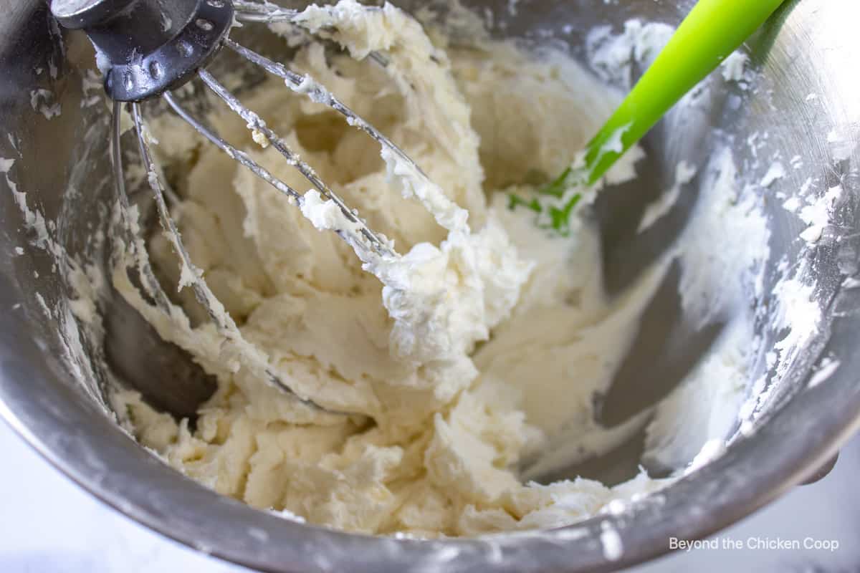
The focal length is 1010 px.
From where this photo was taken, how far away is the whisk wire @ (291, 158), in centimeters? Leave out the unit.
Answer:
29.7
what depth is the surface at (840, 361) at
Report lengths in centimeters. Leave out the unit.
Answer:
26.5
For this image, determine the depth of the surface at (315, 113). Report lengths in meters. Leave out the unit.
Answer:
0.397
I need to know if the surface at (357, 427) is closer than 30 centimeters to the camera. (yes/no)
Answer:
No.
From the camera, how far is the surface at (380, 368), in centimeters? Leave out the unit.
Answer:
36.3
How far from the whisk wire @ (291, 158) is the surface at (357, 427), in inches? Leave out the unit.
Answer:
4.6
